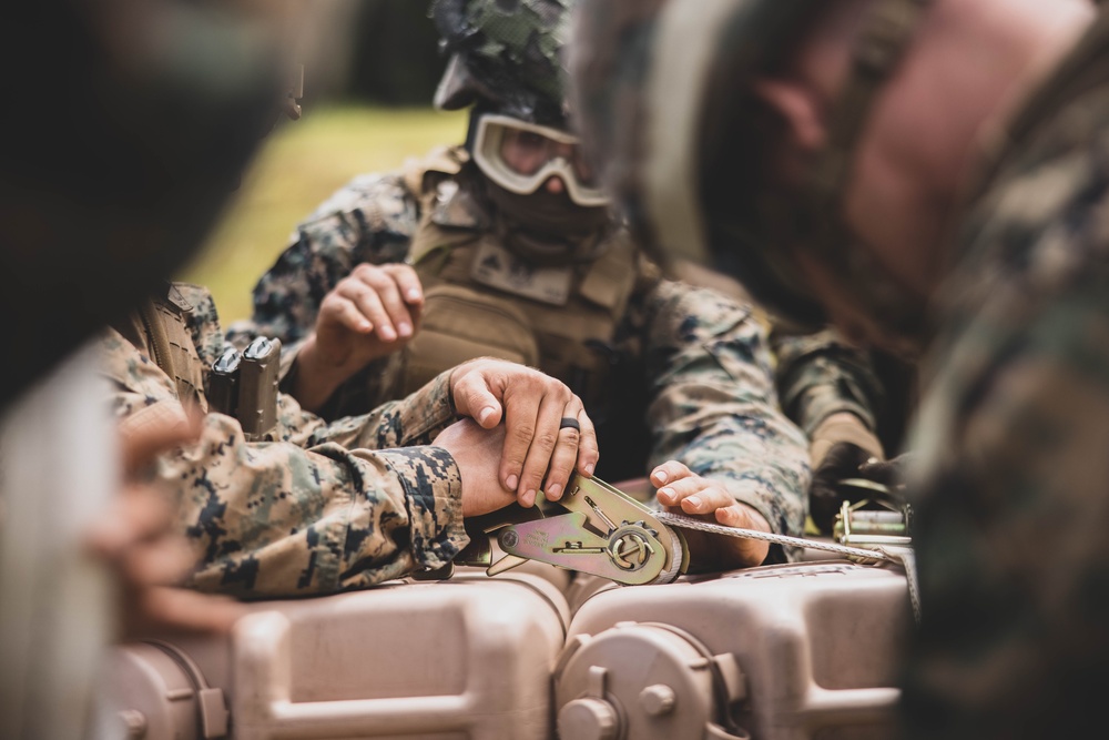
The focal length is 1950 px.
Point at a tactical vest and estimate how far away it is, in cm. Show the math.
Location: (510, 294)
Edges: (413, 247), (614, 350)
Apparent span = √((614 − 413)² + (350 − 247)²) = 226 px
Physical span ≈ 29.6 cm
Depth = focal length × physical span ÷ apparent span = 1950 × 29.6 ÷ 226 = 255.4 cm
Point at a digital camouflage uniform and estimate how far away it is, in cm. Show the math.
Location: (649, 350)
Edges: (294, 239), (804, 447)
Apparent span = √((804 − 294)² + (447 − 239)²) = 551 px
Physical span ≈ 72.9 cm
Depth = focal length × physical span ÷ apparent span = 1950 × 72.9 ÷ 551 = 258.0 cm
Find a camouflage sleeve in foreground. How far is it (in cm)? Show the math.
Location: (299, 492)
Edges: (116, 412), (466, 541)
Apparent span = √((466 − 116)² + (541 − 412)²) = 373 px
Physical span ≈ 34.6 cm
Depth = focal length × physical span ÷ apparent span = 1950 × 34.6 ÷ 373 = 180.9 cm
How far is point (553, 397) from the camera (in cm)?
195.8
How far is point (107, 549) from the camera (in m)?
1.31
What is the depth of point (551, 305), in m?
2.55
